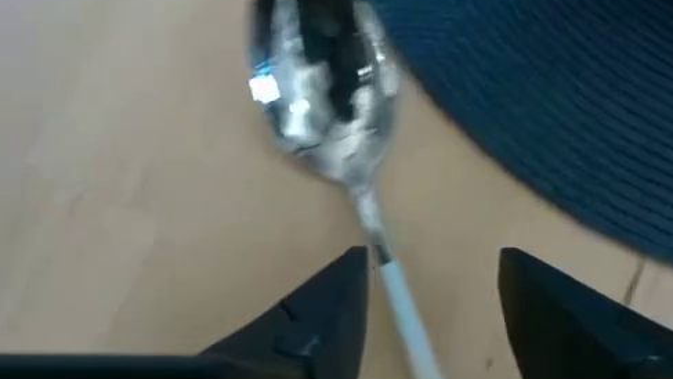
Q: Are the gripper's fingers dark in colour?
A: Yes, the fingers are black.
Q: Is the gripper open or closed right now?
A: Open.
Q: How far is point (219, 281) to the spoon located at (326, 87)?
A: approximately 65 millimetres
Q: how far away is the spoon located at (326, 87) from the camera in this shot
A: approximately 129 millimetres
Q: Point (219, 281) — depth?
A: approximately 137 millimetres
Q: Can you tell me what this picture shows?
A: A shiny metal spoon with a pale handle lies on a light tan surface beside a dark blue woven mat, with black gripper fingers in the foreground.
